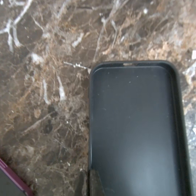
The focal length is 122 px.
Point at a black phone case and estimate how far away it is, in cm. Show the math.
Pixel: (135, 130)
Endpoints: (89, 145), (185, 135)
Span in pixels = sqrt((185 - 89)^2 + (145 - 135)^2) = 97 px
Real span: about 8.2 cm
Depth = focal length * real span / span in pixels = 122 * 8.2 / 97 = 10.3 cm
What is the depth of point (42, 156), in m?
0.12
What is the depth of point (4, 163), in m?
0.12
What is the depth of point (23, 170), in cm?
12.3
